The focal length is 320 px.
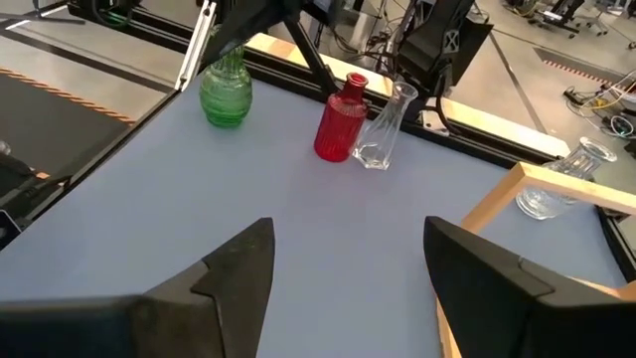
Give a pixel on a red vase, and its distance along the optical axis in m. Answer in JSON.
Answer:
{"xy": [342, 118], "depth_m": 0.437}

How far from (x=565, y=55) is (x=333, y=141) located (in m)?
4.872

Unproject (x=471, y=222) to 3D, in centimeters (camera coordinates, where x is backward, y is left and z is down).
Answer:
(-34.7, -16.7, 4.5)

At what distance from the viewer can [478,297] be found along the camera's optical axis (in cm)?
7.5

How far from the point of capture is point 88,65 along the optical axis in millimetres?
1821

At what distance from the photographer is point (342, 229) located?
1.320 feet

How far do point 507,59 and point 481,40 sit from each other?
4.936 ft

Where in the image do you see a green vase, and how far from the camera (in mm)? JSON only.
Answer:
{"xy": [226, 94], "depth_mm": 435}

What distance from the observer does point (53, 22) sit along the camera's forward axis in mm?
2032

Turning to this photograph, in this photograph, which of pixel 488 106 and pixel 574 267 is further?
pixel 488 106

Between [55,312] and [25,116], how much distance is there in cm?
185.4

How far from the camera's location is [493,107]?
8.862 feet

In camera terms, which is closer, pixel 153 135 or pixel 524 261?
pixel 524 261

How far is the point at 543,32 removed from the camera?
4568mm

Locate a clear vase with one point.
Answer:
(383,129)

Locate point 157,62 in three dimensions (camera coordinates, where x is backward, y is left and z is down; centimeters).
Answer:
(-199.9, 98.8, -73.2)

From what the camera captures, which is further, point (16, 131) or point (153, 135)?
point (16, 131)

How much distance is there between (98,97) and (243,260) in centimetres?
197.5

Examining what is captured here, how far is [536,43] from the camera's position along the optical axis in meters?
4.214

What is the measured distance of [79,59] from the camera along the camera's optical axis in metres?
1.834
